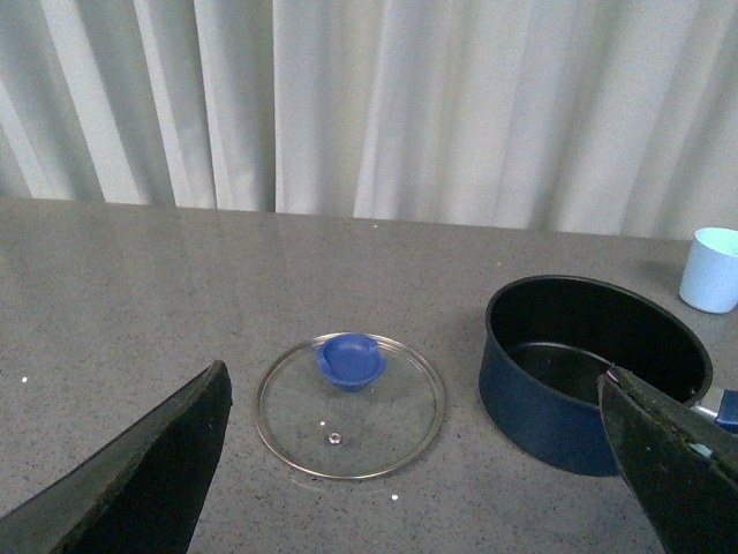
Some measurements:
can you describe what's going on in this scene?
a few kitchen things are sitting on a speckled grey-brown surface in front of a pale curtain. there's a dark blue pot with a black inside, a clear lid with a blue knob lying flat, and a light blue cup further back. two dark gripper fingers poke in from the bottom corners.

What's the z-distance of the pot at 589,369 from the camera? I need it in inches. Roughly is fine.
Depth: 18 inches.

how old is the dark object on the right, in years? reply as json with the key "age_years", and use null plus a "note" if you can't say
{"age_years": null, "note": "can't tell its age from a photo"}

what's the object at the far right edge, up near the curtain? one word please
cup

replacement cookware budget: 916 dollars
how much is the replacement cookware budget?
916 dollars

